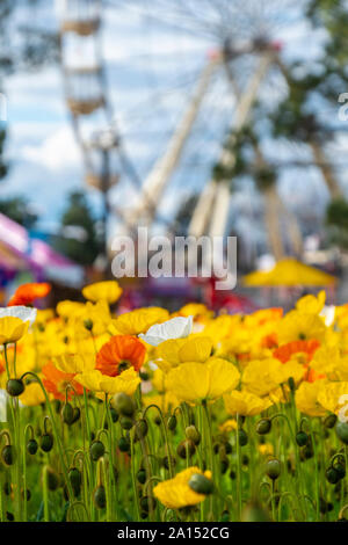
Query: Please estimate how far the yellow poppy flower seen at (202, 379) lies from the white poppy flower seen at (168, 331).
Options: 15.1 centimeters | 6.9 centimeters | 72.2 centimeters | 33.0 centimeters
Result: 6.9 centimeters
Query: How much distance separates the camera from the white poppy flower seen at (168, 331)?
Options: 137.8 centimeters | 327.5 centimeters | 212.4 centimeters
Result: 137.8 centimeters
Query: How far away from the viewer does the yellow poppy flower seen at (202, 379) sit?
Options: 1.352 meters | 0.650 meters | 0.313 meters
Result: 1.352 meters
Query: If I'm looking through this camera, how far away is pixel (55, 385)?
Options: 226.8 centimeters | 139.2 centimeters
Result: 139.2 centimeters
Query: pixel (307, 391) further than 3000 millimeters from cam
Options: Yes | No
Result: No
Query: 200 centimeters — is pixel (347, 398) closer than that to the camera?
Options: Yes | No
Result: Yes
